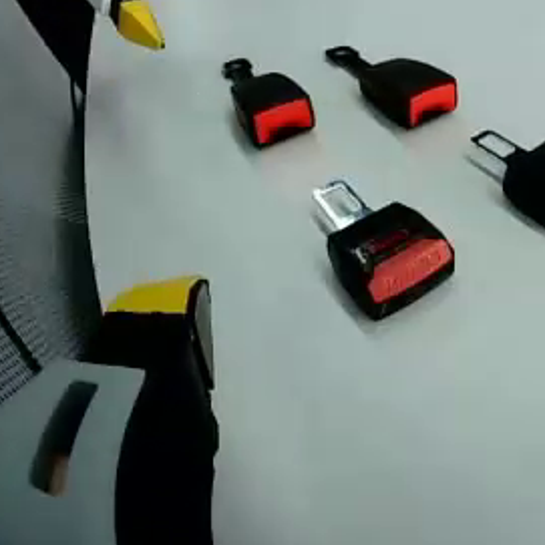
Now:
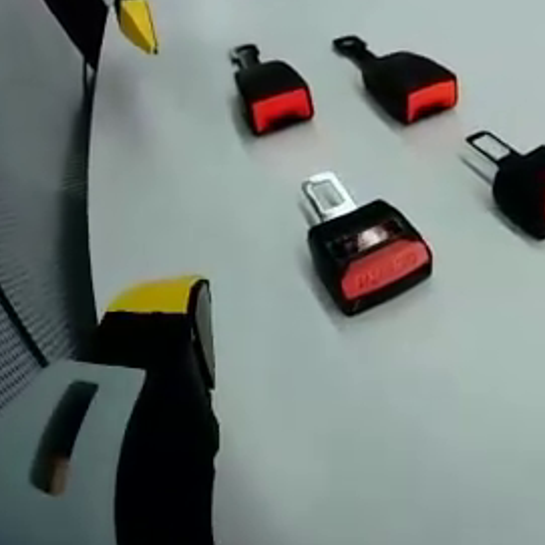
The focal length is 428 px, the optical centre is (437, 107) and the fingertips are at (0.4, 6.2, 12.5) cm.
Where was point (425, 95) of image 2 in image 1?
[426, 99]
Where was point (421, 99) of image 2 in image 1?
[422, 103]
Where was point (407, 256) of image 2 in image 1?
[431, 256]
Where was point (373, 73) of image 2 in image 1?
[369, 81]
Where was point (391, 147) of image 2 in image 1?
[394, 152]
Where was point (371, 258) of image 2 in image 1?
[395, 260]
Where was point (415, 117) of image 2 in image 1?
[417, 121]
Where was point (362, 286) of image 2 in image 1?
[389, 289]
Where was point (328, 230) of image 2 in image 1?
[349, 235]
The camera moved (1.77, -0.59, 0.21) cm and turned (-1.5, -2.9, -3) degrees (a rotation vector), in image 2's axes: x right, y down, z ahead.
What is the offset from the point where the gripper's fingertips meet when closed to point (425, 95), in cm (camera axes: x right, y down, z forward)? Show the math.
Same point in image 1: (426, 99)
Lens distortion: small
Corrected for the turn = (426, 99) rotated by (1.5, 2.9, 3) degrees = (448, 88)
Disparity in x = 448 − 425 = 23 px
Pixels from centre = 448 − 437 = 11 px
Depth = (focal length × move right − pixels from centre × move ahead) ÷ disparity = (428 × 1.77 − 11 × 0.21) ÷ 23 = (757.56 − 2.31) ÷ 23 = 755.25 ÷ 23 = 32.8 cm
Right of the camera = (x − centre x) × depth ÷ focal length = (425 − 437) × 32.8 ÷ 428 = -0.9 cm
Down from the camera = (y − centre y) × depth ÷ focal length = (95 − 107) × 32.8 ÷ 428 = -0.9 cm
From the fingertips = (right, down, depth) − fingertips = (-0.9, -0.9, 32.8) − (0.4, 6.2, 12.5) = (-1.3, -7.1, 20.3) cm
Would the fingertips close on that exact spot? no
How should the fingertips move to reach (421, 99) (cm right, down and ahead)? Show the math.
Same point in image 1: (422, 103)
Lens distortion: small
Corrected for the turn = (422, 103) rotated by (1.5, 2.9, 3) degrees = (444, 92)
Disparity in x = 444 − 421 = 23 px
Pixels from centre = 444 − 437 = 7 px
Depth = (focal length × move right − pixels from centre × move ahead) ÷ disparity = (428 × 1.77 − 7 × 0.21) ÷ 23 = (757.56 − 1.47) ÷ 23 = 756.09 ÷ 23 = 32.9 cm
Right of the camera = (x − centre x) × depth ÷ focal length = (421 − 437) × 32.9 ÷ 428 = -1.2 cm
Down from the camera = (y − centre y) × depth ÷ focal length = (99 − 107) × 32.9 ÷ 428 = -0.6 cm
From the fingertips = (right, down, depth) − fingertips = (-1.2, -0.6, 32.9) − (0.4, 6.2, 12.5) = (-1.6, -6.8, 20.4) cm
Would the fingertips close on that exact spot? no
